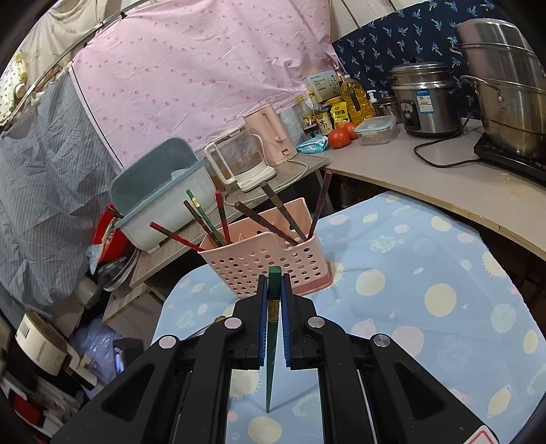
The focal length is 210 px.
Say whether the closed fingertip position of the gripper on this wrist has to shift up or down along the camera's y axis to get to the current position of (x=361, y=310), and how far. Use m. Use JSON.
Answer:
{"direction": "down", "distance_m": 0.082}

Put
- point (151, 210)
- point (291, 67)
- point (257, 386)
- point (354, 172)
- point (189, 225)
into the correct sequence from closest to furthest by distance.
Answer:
point (257, 386) < point (354, 172) < point (151, 210) < point (189, 225) < point (291, 67)

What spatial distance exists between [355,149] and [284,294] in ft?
2.45

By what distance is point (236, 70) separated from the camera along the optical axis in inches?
29.97

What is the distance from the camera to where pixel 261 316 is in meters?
0.08

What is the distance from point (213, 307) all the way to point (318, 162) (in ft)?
1.77

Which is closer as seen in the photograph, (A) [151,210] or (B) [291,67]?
(A) [151,210]

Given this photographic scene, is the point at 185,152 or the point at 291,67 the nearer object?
the point at 185,152

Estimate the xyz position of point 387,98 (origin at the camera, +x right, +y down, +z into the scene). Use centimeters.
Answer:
(51.4, -59.8, 72.7)

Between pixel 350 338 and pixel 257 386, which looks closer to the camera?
pixel 350 338

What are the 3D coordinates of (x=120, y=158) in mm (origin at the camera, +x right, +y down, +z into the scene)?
(-687, -317, 719)

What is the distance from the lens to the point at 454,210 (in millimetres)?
292

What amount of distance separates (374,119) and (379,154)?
8.87 inches

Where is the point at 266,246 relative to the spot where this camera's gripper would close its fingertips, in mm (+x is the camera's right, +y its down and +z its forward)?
(-13, -13, 170)

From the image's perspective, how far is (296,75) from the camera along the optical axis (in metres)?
0.91

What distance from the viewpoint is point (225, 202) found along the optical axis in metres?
0.73

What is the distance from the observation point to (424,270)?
0.27 m

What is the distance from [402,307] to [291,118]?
1002 mm

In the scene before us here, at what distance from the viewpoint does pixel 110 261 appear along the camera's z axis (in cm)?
68.8

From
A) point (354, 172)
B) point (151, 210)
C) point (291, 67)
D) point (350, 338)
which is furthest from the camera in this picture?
point (291, 67)

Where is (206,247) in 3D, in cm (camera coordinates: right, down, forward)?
(-11.8, 3.0, 35.2)

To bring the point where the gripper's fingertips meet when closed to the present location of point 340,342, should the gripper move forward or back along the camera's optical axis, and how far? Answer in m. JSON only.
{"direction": "back", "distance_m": 0.065}

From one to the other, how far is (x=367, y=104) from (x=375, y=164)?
0.40m

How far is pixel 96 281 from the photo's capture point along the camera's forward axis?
25.61 inches

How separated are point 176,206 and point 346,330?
2.050ft

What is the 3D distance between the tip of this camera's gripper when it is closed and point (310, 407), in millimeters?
197

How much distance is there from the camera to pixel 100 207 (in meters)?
0.79
